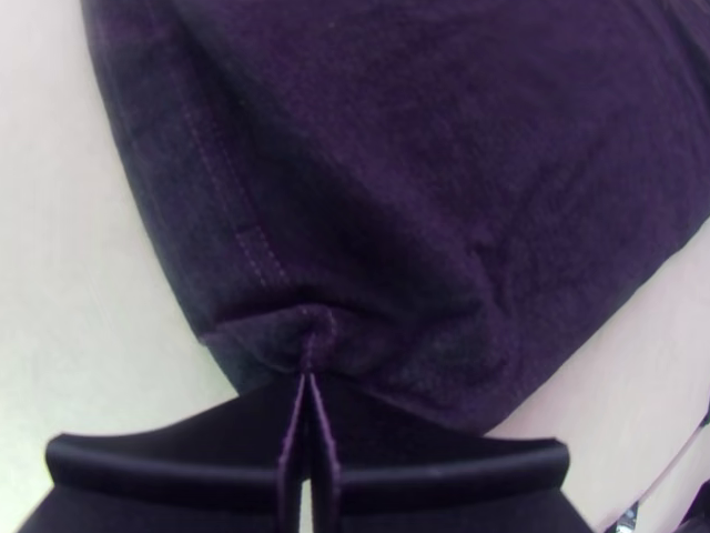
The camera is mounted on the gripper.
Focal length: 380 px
Q: So which is further, the spot at pixel column 584, row 53 or the spot at pixel column 279, row 104? Answer in a sentence.
A: In terms of distance to the camera, between the spot at pixel column 584, row 53 and the spot at pixel column 279, row 104 the larger belongs to the spot at pixel column 584, row 53.
Q: How far is the spot at pixel column 115, row 412 from me, looking through this camera? Answer in a sentence.
A: The spot at pixel column 115, row 412 has a depth from the camera of 10.4 centimetres.
Q: What is the Euclidean distance between the spot at pixel column 279, row 104 and the spot at pixel column 386, row 238? Answer in a sentence.
A: The estimated distance from the spot at pixel column 386, row 238 to the spot at pixel column 279, row 104 is 5.2 centimetres.
Q: Does the spot at pixel column 281, row 173 fall at a range of less than 6 centimetres from the camera? Write 1 for yes and 0 for no.
A: 0
Q: What is the Euclidean distance between the spot at pixel column 281, row 173 and the spot at pixel column 223, row 489? Answer in a sentence.
A: The segment joining the spot at pixel column 281, row 173 and the spot at pixel column 223, row 489 has a length of 9.0 centimetres.
Q: please estimate depth for the spot at pixel column 386, row 238
Answer in a sentence.
A: The distance from the camera to the spot at pixel column 386, row 238 is 11.7 centimetres.
Q: How far back from the spot at pixel column 223, row 489 is the spot at pixel column 265, row 126 along the optical axis? Answer in a sentence.
A: The difference in camera distance, the spot at pixel column 265, row 126 minus the spot at pixel column 223, row 489, is 7.0 centimetres.
